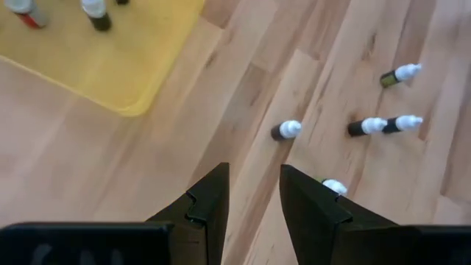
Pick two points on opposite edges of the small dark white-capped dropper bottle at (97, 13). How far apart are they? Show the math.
True size ≈ 1.7 cm
Edges: (88, 17), (106, 11)
Apparent size = √((106 − 88)² + (17 − 11)²) = 19 px
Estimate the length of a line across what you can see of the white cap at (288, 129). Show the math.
True size ≈ 2.1 cm
Edges: (280, 129), (300, 129)
Apparent size = 300 − 280 = 20 px
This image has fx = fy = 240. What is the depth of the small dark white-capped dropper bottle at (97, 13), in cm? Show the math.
Distance = focal length × true size / apparent size = 240 × 1.7 / 19 = 21.5 cm
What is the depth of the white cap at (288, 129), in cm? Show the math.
Distance = focal length × true size / apparent size = 240 × 2.1 / 20 = 25.2 cm
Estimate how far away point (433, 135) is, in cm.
33.1
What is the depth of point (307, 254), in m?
0.07
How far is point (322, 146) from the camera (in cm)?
28.7
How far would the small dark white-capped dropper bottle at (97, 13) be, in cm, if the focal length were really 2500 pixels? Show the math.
Distance = focal length × true size / apparent size = 2500 × 1.7 / 19 = 223.7 cm
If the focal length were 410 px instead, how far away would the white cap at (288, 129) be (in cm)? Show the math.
Distance = focal length × true size / apparent size = 410 × 2.1 / 20 = 43.0 cm
